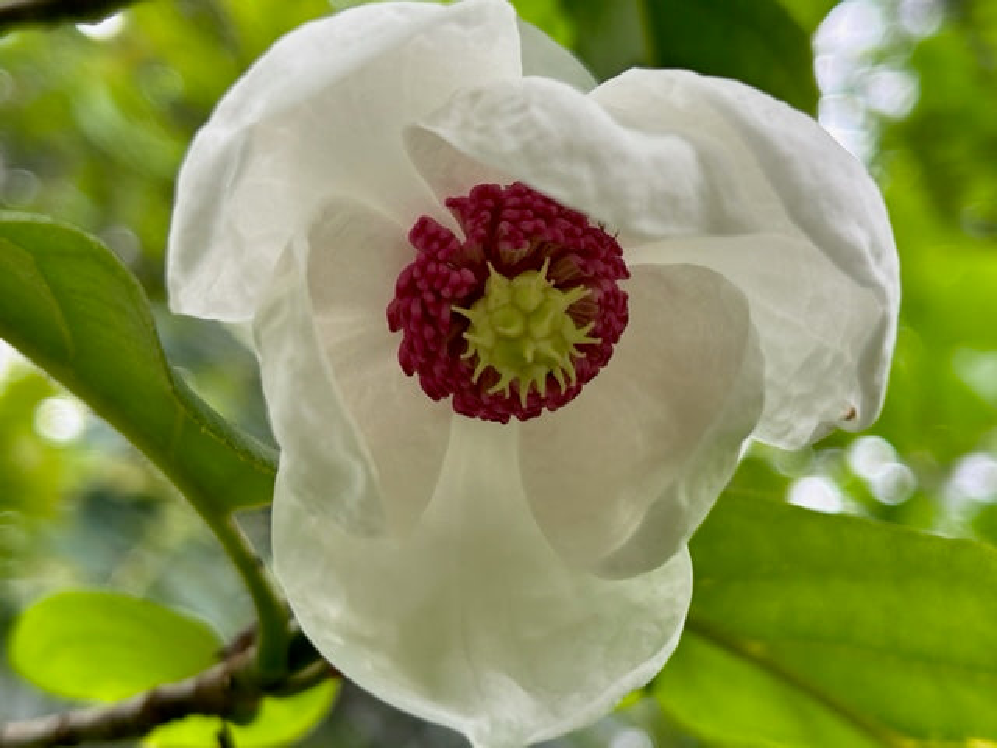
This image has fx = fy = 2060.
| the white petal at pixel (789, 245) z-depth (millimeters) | 225 |
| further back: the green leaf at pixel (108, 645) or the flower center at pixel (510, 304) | green leaf |
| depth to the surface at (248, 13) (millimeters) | 364 |
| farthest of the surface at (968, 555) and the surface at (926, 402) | surface at (926, 402) |
